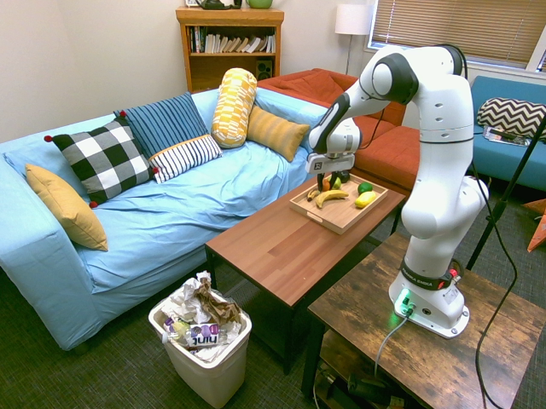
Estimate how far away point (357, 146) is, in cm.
114.4
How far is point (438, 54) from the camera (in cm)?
75.0
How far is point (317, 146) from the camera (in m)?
1.111
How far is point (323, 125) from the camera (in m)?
1.067
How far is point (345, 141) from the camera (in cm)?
112.1
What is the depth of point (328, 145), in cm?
111.0
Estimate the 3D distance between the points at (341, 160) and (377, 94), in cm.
43.3
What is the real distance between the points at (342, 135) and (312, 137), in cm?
9.8
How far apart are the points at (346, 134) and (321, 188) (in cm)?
30.1
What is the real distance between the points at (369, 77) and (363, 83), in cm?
3.0
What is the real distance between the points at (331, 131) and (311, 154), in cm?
21.4
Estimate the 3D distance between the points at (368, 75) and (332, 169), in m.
0.484
